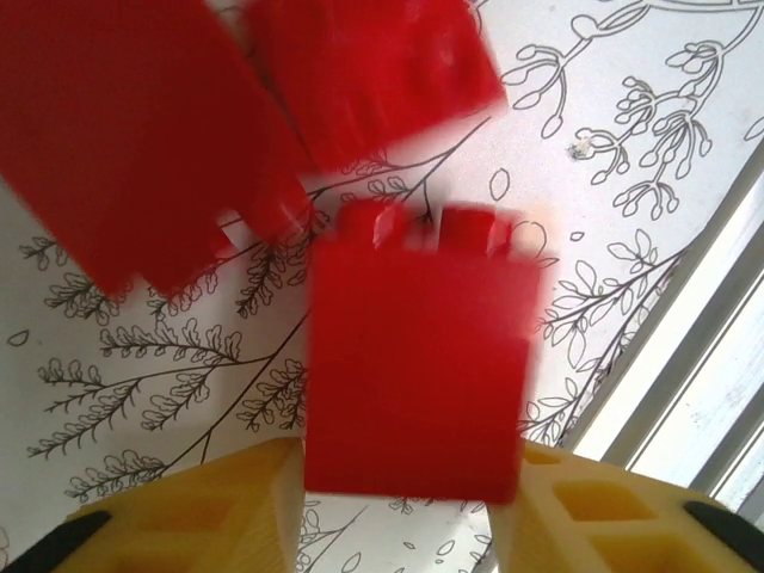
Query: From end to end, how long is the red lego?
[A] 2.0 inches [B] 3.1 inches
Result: A
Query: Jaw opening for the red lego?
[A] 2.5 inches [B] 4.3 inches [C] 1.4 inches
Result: C
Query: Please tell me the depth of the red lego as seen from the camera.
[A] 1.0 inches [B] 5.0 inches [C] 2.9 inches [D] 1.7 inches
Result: C
